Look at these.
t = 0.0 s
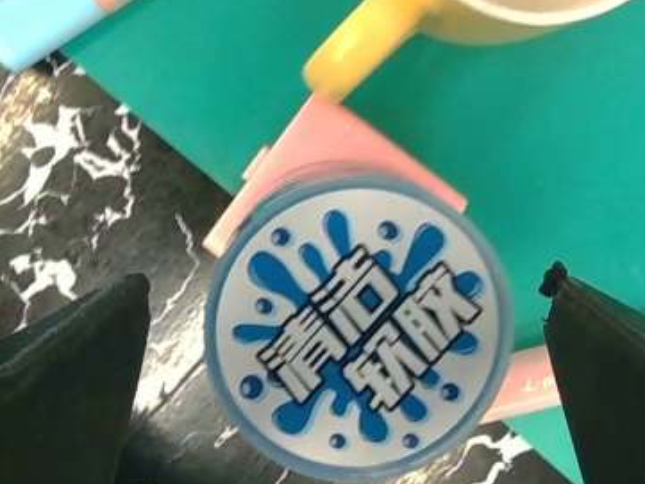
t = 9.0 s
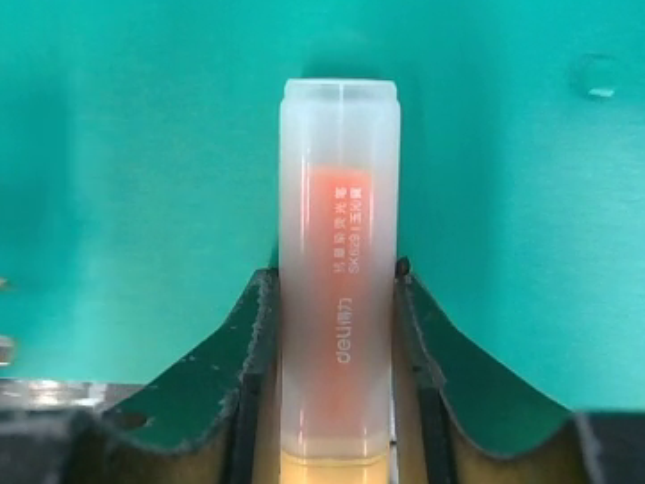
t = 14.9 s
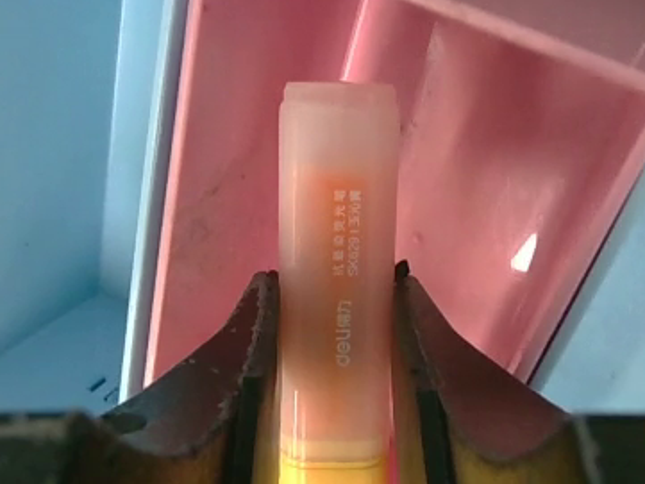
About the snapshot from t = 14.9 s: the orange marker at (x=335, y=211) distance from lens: 13.3 cm
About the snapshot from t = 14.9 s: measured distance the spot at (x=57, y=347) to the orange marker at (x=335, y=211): 15.0 cm
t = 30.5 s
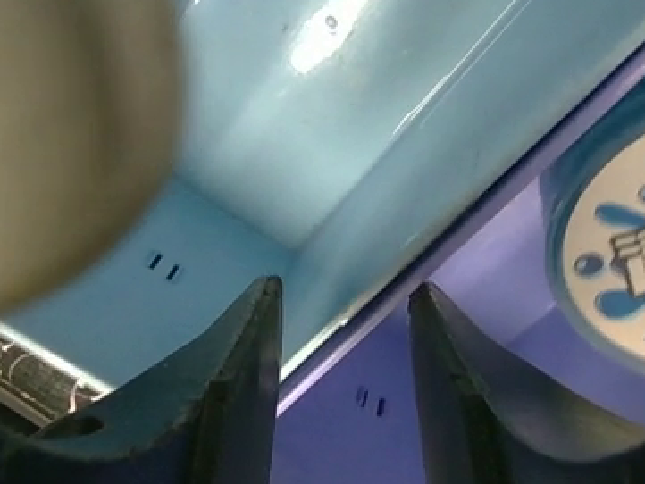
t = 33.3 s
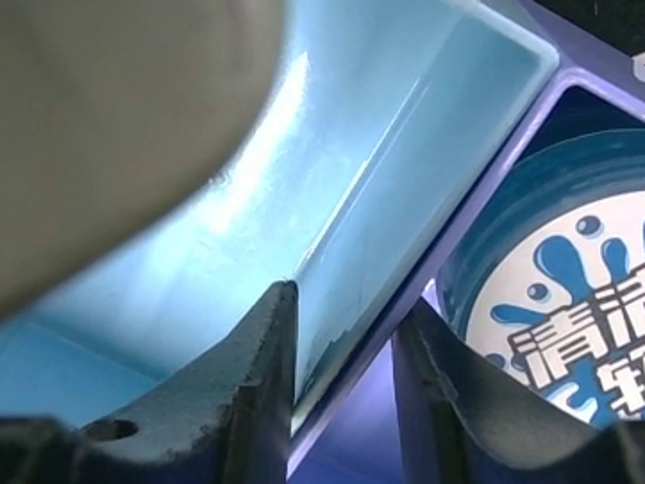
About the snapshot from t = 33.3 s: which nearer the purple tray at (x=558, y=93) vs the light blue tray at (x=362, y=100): the purple tray
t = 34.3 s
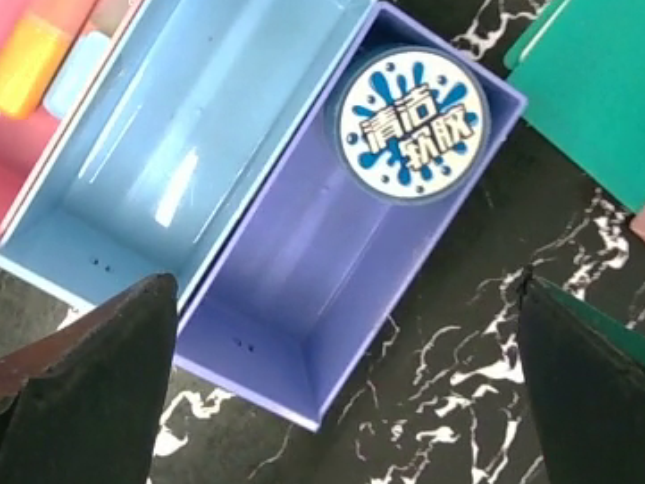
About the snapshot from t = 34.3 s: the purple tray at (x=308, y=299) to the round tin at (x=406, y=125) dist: 12.6 cm
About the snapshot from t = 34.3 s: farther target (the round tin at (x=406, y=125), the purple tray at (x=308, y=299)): the purple tray
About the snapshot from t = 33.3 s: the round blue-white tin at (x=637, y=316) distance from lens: 12.0 cm
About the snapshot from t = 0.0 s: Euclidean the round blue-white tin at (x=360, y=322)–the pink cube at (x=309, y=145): 7.9 cm
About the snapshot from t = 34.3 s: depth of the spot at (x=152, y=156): 34.1 cm
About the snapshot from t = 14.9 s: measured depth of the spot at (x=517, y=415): 7.7 cm
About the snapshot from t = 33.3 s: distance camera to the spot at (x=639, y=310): 11.9 cm
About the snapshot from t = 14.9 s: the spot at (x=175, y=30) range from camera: 11.4 cm
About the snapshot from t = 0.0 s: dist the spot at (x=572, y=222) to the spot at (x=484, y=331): 14.4 cm
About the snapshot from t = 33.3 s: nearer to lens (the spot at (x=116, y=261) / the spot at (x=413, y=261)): the spot at (x=413, y=261)
